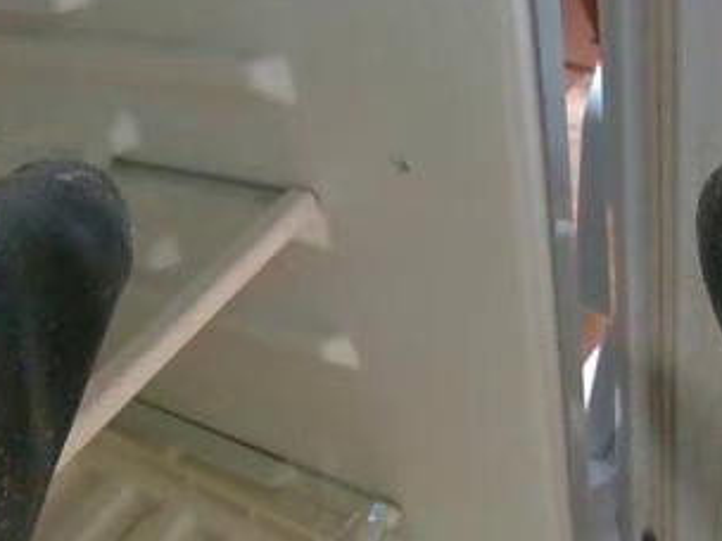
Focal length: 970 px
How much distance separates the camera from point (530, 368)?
approx. 36.2 centimeters
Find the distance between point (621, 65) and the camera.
approx. 26.7 centimeters
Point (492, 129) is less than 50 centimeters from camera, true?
yep
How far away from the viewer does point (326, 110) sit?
approx. 32.7 centimeters
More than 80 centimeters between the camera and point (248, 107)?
nope
